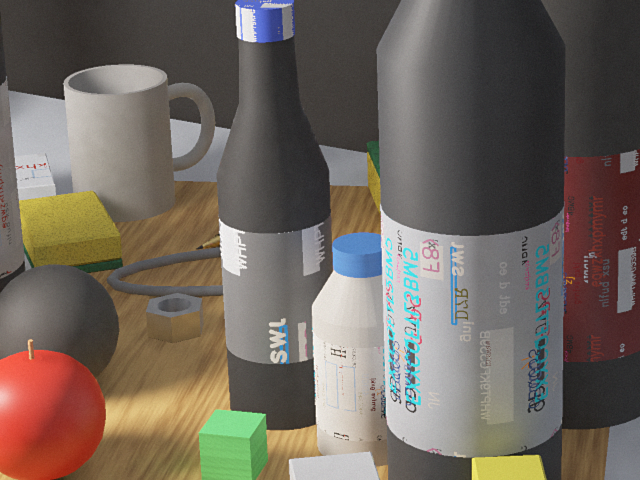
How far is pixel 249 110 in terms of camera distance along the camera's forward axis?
104.3 centimetres

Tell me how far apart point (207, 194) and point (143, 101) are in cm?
10.1

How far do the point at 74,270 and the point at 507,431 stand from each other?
290 mm

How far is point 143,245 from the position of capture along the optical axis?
53.23 inches

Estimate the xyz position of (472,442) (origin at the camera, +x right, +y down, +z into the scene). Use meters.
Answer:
(0.073, 0.097, 0.969)

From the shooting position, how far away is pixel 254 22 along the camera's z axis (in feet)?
3.360

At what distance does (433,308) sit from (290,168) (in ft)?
0.446

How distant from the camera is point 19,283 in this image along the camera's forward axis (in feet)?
3.677

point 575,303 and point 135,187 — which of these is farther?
point 135,187

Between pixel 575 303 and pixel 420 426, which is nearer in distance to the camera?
pixel 420 426

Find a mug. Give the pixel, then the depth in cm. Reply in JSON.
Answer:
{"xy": [129, 137], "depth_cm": 137.3}

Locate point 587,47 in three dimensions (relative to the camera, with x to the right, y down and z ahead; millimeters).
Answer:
(133, -96, 1002)

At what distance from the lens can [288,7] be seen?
1.027 meters

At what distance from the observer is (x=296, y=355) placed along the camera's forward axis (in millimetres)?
1077

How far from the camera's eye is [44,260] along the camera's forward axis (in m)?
1.297

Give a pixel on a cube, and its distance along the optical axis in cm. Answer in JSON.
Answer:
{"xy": [233, 446], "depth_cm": 103.1}

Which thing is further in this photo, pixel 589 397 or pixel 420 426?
pixel 589 397

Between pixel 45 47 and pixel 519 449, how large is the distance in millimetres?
990

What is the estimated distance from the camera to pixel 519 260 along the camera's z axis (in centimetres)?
93.8
